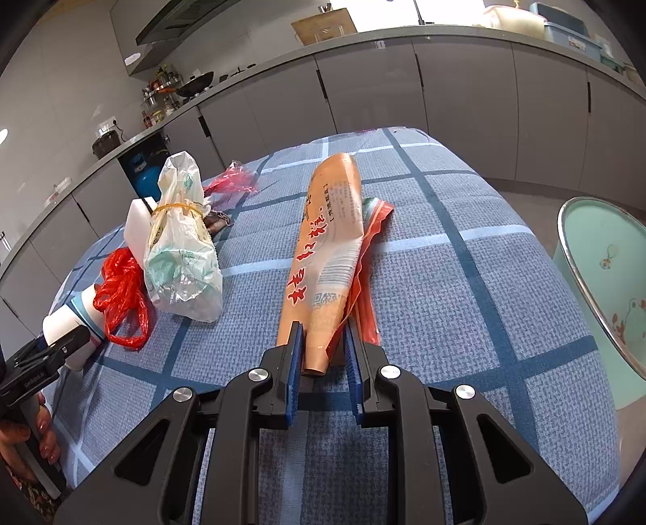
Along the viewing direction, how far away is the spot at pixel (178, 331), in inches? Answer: 6.7 inches
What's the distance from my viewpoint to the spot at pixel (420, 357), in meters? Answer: 0.111 meters
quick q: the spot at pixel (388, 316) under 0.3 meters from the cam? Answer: yes
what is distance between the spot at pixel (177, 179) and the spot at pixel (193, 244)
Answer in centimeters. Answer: 7.2 centimeters
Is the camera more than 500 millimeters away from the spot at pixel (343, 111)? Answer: yes
